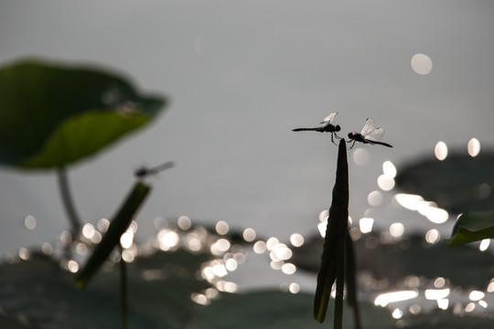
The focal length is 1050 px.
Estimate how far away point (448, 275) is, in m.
1.382
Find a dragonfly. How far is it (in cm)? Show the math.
Position in the image: (325, 127)
Edge pixels: (292, 130), (339, 126)
Apparent size = sqrt((339 - 292)^2 + (130 - 126)^2) = 47 px
Actual size ≈ 4.2 cm
Distance = focal length * actual size / apparent size = 1050 * 4.2 / 47 = 93.8 cm
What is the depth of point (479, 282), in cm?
135.0
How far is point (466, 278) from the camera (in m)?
1.364
